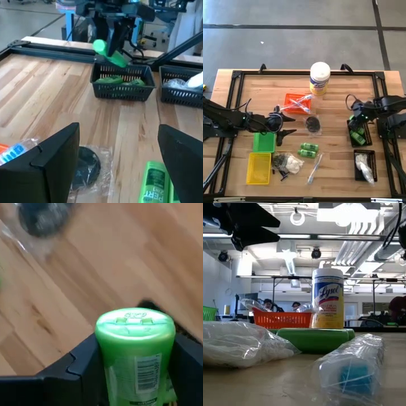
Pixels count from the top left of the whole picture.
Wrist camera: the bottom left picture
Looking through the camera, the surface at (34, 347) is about 260 millimetres away.
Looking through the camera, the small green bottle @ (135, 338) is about 75 millimetres away.
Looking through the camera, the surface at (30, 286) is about 262 millimetres away.
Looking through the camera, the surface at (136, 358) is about 76 millimetres away.
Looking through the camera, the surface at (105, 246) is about 231 millimetres away.
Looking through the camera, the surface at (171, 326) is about 81 millimetres away.
